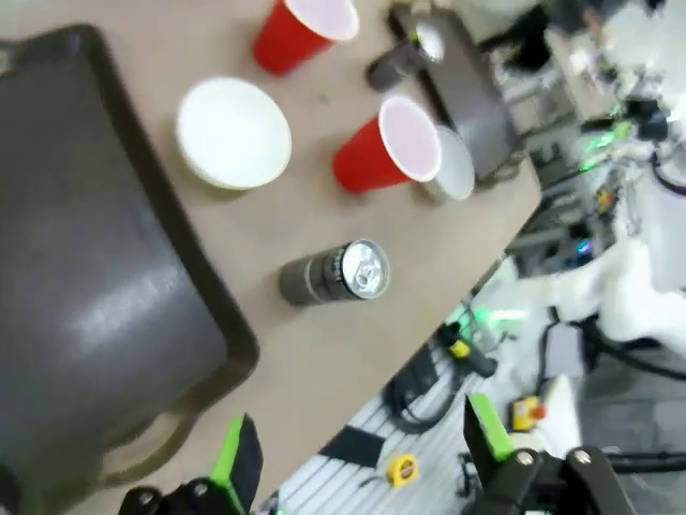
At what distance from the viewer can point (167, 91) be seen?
1.137 ft

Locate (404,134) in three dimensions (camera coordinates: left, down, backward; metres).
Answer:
(-0.068, -0.141, -0.406)

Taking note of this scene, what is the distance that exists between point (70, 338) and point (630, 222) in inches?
116.15

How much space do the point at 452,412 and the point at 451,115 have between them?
60.3 cm

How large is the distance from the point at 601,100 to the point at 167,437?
115.63 inches

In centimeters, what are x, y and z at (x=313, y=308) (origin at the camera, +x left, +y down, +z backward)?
(3.2, 4.9, -42.1)

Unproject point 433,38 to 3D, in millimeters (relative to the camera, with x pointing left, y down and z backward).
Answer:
(-126, -313, -468)

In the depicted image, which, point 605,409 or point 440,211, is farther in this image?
point 605,409

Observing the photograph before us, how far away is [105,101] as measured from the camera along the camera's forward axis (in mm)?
300

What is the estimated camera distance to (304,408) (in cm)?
39.5

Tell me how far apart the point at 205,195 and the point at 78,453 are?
26.8cm

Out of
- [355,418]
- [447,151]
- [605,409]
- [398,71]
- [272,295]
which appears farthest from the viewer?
[605,409]

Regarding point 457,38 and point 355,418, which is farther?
point 457,38

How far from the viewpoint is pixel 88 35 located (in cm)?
27.5

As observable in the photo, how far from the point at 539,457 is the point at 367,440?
1.877ft

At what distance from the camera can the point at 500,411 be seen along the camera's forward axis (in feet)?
2.873

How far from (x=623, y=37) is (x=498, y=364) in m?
3.446

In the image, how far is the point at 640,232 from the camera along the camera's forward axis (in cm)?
221.5

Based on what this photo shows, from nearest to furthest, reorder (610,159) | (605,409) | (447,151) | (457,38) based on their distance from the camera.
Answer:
1. (447,151)
2. (457,38)
3. (610,159)
4. (605,409)

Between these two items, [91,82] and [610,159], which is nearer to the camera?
[91,82]

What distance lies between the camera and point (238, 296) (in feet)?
1.208

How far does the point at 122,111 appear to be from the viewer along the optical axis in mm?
300

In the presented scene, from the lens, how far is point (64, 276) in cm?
26.4
